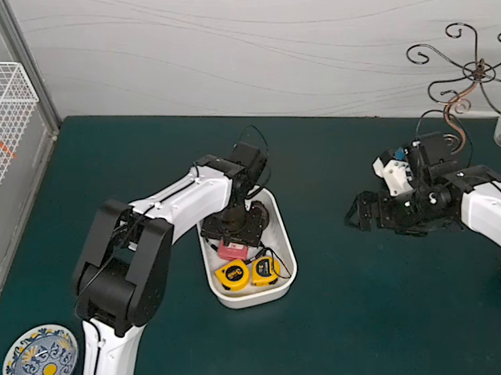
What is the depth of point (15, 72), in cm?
75.2
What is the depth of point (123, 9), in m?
1.025
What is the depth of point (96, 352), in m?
0.585
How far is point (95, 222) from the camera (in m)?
0.568
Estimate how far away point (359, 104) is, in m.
1.247
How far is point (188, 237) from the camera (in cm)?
64.7
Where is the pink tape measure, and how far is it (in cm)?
(228, 250), 97.4 cm
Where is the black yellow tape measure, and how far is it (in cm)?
(265, 270), 94.3 cm
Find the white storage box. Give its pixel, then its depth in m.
(275, 239), 1.007 m
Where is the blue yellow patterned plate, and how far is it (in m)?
(46, 357), 0.848 m
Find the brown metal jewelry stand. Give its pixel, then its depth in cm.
(454, 89), 82.7 cm
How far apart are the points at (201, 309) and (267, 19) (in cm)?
61.8
